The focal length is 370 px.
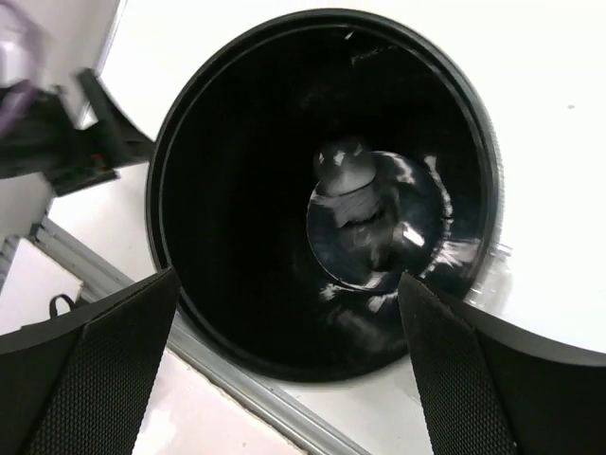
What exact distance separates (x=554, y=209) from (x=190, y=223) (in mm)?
388

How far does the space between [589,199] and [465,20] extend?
255 millimetres

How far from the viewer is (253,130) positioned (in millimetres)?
334

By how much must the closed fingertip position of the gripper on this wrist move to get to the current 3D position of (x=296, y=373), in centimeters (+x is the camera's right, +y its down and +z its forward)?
(0.2, 7.1, 8.4)

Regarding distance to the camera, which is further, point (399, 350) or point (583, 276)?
point (583, 276)

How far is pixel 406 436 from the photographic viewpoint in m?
0.46

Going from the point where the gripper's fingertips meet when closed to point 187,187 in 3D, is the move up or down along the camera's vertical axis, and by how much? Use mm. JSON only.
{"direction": "up", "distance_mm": 54}

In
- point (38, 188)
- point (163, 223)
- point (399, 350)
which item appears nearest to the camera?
point (399, 350)

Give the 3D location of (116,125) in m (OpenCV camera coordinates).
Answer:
(-0.198, -0.114, 0.391)

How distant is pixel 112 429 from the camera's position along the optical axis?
0.325 ft

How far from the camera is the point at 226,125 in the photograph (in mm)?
307

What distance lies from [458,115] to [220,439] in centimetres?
55.2

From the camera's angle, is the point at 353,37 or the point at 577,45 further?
the point at 577,45

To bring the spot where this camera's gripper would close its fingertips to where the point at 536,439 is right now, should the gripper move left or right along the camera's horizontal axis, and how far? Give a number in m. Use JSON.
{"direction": "right", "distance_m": 0.048}

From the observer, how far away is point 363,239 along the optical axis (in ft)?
1.53

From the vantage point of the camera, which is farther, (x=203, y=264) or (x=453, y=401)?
(x=203, y=264)

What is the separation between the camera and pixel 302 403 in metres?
0.51

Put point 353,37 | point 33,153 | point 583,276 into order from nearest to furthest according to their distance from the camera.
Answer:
point 353,37 → point 33,153 → point 583,276

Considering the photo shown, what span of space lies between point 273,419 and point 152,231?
0.38 m

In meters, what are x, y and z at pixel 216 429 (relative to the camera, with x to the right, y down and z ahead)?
(-0.132, 0.297, 0.557)

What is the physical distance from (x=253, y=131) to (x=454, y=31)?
0.30 meters

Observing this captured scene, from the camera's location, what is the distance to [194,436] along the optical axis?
22.47 inches

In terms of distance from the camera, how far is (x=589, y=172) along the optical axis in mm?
399

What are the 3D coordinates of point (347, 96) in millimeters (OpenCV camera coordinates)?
(40, -121, 328)

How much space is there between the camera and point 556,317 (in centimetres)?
40.7

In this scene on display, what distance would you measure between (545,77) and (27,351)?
20.35 inches

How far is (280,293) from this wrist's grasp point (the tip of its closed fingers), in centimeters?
22.4
